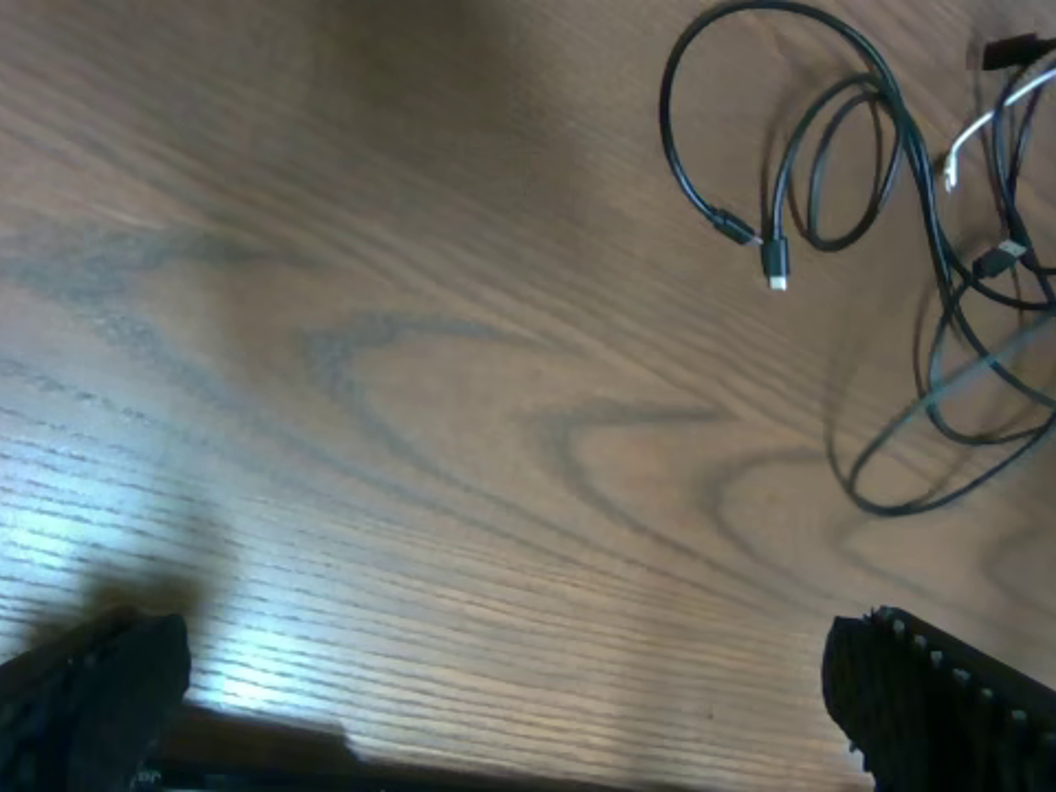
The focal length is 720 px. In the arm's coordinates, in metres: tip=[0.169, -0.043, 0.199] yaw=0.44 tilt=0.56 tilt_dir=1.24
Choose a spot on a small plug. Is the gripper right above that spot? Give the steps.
Small plug: pixel (777, 245)
Spot straight below the gripper: (298, 445)
Gap right in the picture ≈ 0.238 m
Gap up in the picture ≈ 0.096 m
Picture right, in the arm's axes = (cos(yaw), sin(yaw)) = (cos(0.44), sin(0.44)) = (0.905, 0.426)
Picture up, in the arm's axes = (-sin(yaw), cos(yaw)) = (-0.426, 0.905)
Move = gap right × picture right + gap up × picture up = 0.238 × (0.905, 0.426) + 0.096 × (-0.426, 0.905) = (0.174, 0.188) m
Goal = tip + move = (0.169, -0.043) + (0.174, 0.188) = (0.343, 0.145) m
Length of the move = √(0.174² + 0.188²) = 0.256 m
Lined up (within 0.02 m)? 0.256 ≥ 0.02, so no
